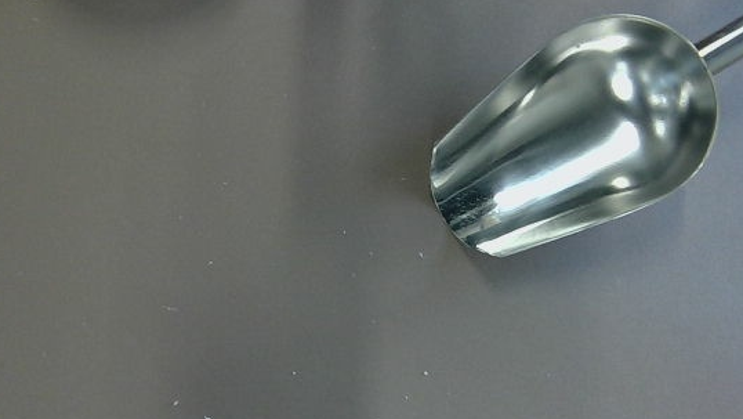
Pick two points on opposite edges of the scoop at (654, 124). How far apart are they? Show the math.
Physical size ≈ 9.4 cm
Edges: (614, 15), (678, 186)
Apparent size = √((678 - 614)² + (186 - 15)²) = 183 px
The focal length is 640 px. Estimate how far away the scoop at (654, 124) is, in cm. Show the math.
Depth = focal length · physical size / apparent size = 640 · 9.4 / 183 = 32.9 cm
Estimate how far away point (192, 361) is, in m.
0.344
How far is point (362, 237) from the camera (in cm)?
35.2
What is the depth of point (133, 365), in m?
0.345
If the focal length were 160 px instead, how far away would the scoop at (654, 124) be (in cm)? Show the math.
Depth = focal length · physical size / apparent size = 160 · 9.4 / 183 = 8.2 cm
